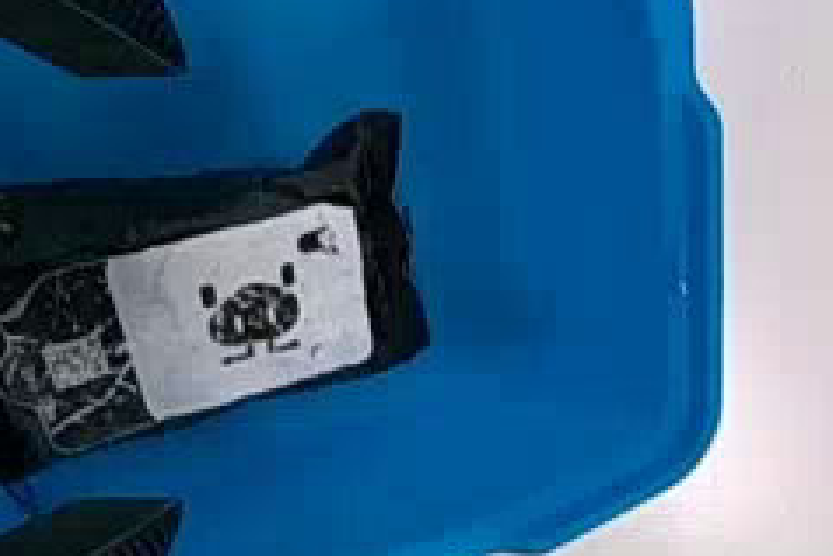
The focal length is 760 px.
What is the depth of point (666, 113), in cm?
21.1
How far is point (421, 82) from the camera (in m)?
0.258
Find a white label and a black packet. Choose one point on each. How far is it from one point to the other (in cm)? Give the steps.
White label: at (239, 298), depth ≈ 20.3 cm
Black packet: at (110, 305), depth ≈ 19.1 cm
Offset across the image ≈ 2.9 cm
Depth offset = 20.3 − 19.1 = 1.2 cm
Distance = √(offset across the image² + depth offset²) = √(2.9² + 1.2²) = 3.1 cm
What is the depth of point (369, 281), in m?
0.221
